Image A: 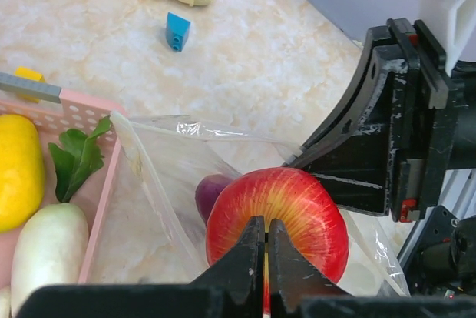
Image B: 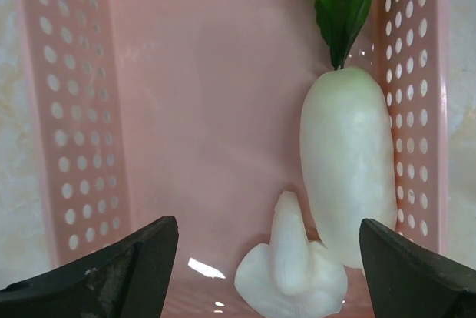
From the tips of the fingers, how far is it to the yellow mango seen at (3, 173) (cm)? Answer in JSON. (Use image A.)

{"value_cm": 28.8}

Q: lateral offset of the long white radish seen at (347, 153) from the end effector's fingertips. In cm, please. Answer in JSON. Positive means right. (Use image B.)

{"right_cm": 4.7}

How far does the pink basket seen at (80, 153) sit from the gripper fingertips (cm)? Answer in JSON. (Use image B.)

{"value_cm": 12.4}

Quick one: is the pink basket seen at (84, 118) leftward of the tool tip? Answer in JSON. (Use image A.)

{"value": true}

